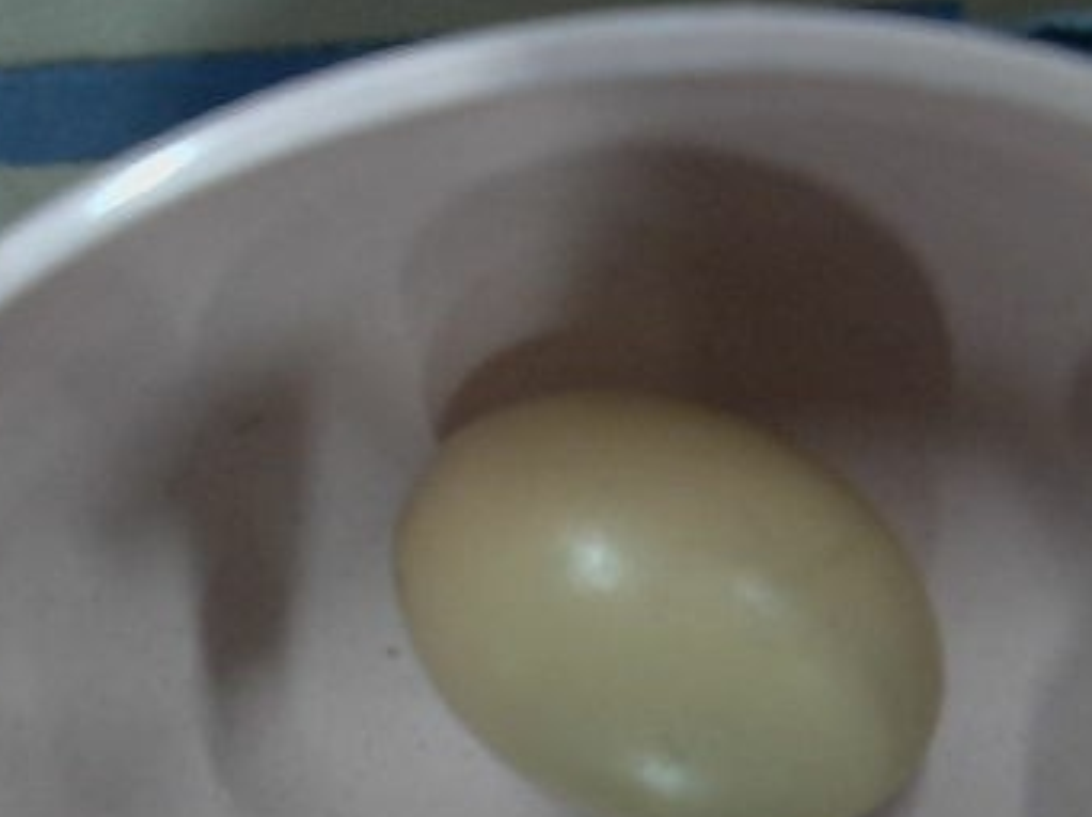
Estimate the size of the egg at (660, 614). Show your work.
True span ≈ 5.6 cm
Edge pixels: (413, 491), (923, 746)
Span in the image = √((923 − 413)² + (746 − 491)²) = 570 px
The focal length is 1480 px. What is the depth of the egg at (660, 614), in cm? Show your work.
Depth = focal length × true span ÷ span in the image = 1480 × 5.6 ÷ 570 = 14.5 cm
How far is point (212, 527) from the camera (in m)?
0.161
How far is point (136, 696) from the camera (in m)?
0.164
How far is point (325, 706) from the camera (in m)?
0.175
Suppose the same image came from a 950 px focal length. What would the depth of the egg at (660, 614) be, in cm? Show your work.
Depth = focal length × true span ÷ span in the image = 950 × 5.6 ÷ 570 = 9.3 cm
